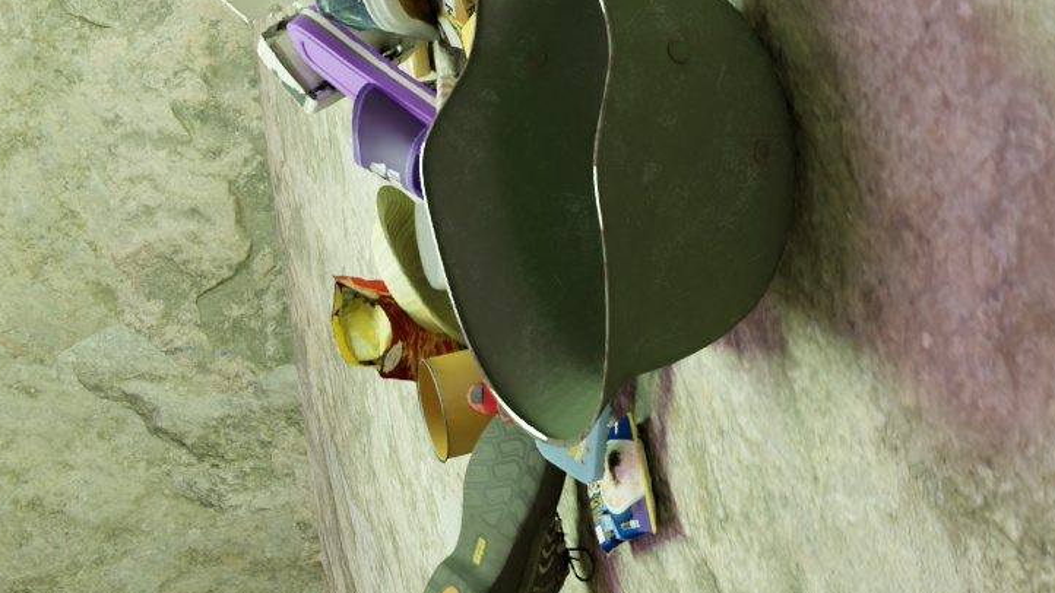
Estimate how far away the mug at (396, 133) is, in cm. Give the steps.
Edge pixels: (369, 86), (420, 193)
Real size across the view ≈ 12.0 cm
Size in pixels = sqrt((420 - 369)^2 + (193 - 86)^2) = 119 px
Focal length ≈ 1340 px
Depth = focal length * real size / size in pixels = 1340 * 12.0 / 119 = 135.1 cm
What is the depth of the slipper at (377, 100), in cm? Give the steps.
Edge pixels: (306, 8), (420, 198)
Real size across the view ≈ 20.2 cm
Size in pixels = sqrt((420 - 306)^2 + (198 - 8)^2) = 222 px
Depth = focal length * real size / size in pixels = 1340 * 20.2 / 222 = 121.9 cm
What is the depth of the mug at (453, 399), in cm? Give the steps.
Edge pixels: (435, 356), (468, 454)
Real size across the view ≈ 10.0 cm
Size in pixels = sqrt((468 - 435)^2 + (454 - 356)^2) = 103 px
Depth = focal length * real size / size in pixels = 1340 * 10.0 / 103 = 130.1 cm
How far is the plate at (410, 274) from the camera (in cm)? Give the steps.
Edge pixels: (382, 184), (437, 333)
Real size across the view ≈ 15.9 cm
Size in pixels = sqrt((437 - 382)^2 + (333 - 184)^2) = 159 px
Depth = focal length * real size / size in pixels = 1340 * 15.9 / 159 = 134.0 cm
